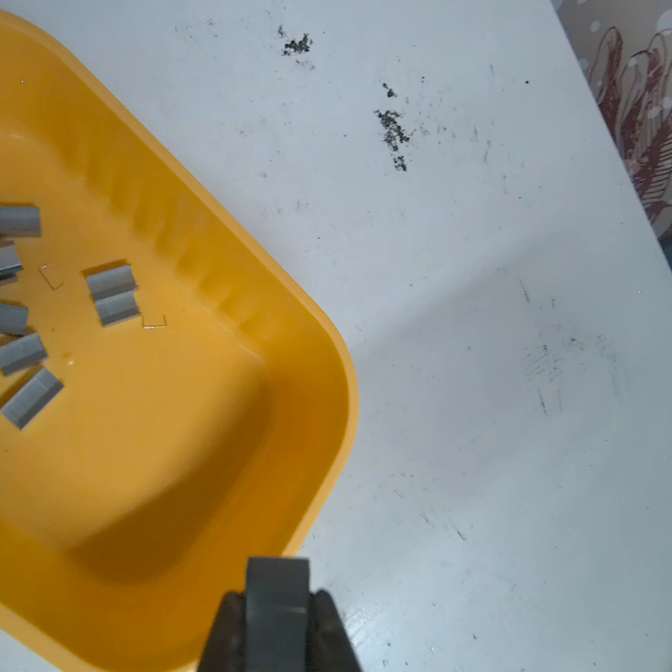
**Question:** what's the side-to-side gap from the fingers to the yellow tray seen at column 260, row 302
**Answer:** 0.4 cm left

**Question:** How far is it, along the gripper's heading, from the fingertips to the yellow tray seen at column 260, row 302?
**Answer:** 15.9 cm

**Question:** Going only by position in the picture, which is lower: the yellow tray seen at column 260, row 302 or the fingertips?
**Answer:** the fingertips

